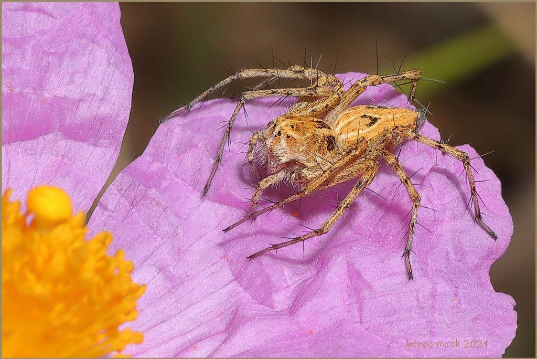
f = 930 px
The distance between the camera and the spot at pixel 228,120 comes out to 42 millimeters.
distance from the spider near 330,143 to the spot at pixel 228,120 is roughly 5 millimeters
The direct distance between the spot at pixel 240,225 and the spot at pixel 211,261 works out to 2 millimeters.
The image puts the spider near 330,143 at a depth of 43 millimeters.
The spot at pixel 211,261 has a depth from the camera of 38 millimeters.
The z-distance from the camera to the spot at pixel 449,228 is 39 millimeters.
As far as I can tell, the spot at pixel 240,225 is 39 millimeters from the camera.
